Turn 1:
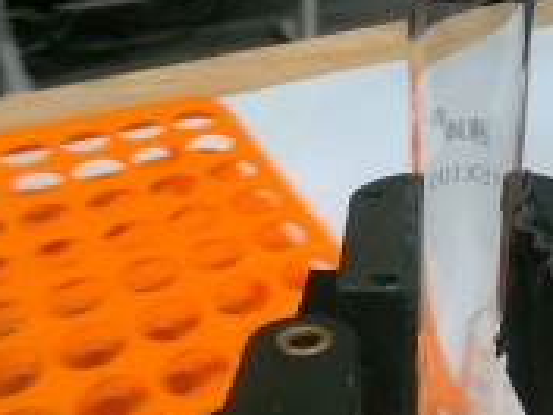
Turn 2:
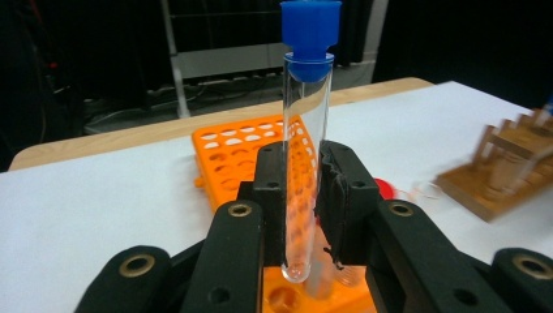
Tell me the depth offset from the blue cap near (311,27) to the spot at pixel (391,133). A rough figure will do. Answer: 36 centimetres.
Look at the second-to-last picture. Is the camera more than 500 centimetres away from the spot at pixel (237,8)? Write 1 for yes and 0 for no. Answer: 0
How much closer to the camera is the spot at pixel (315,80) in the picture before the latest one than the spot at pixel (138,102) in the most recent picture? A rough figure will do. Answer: 115 centimetres.
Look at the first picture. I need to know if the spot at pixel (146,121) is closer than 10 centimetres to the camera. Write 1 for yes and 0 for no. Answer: 0
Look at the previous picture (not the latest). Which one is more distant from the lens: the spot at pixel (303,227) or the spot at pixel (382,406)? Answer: The spot at pixel (303,227).
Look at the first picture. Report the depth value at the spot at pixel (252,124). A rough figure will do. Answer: 40 centimetres.
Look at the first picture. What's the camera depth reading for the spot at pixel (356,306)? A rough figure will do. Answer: 8 centimetres.
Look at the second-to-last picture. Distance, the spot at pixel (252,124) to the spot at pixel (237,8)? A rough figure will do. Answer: 190 centimetres.
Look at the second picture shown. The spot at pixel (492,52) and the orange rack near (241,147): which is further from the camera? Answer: The spot at pixel (492,52).
